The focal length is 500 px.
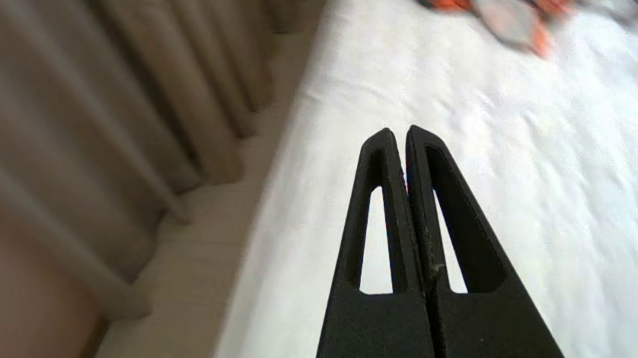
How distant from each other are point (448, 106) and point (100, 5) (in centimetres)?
100.9

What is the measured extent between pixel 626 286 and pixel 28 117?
1286mm

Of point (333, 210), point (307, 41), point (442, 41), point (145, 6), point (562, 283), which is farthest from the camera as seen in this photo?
point (307, 41)

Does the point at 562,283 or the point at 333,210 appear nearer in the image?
the point at 562,283

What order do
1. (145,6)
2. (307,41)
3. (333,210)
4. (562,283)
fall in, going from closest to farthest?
(562,283), (333,210), (145,6), (307,41)

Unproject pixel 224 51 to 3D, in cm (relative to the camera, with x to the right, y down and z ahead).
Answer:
(-31.4, -42.8, 167.2)

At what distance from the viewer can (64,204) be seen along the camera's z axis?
1.336 m

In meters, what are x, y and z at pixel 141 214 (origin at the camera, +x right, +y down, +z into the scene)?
(-0.549, 0.111, 1.585)

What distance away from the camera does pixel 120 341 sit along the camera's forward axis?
4.498 feet

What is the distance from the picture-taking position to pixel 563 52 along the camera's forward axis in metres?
0.848

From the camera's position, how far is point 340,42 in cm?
103.1

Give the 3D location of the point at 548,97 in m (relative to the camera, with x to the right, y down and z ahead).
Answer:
(0.385, -0.136, 0.795)

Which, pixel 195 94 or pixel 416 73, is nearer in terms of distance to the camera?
pixel 416 73

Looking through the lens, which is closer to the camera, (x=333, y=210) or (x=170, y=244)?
(x=333, y=210)

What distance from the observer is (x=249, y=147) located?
1855mm

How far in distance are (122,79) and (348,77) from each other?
2.556 ft

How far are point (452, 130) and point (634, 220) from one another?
300 mm

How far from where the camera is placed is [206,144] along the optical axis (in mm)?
1634

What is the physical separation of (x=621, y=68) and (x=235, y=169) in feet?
4.051

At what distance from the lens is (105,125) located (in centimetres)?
139.1

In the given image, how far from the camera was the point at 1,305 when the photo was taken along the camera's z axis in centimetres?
118.3

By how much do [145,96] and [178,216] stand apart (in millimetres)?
390

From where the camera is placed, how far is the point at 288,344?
2.145 ft
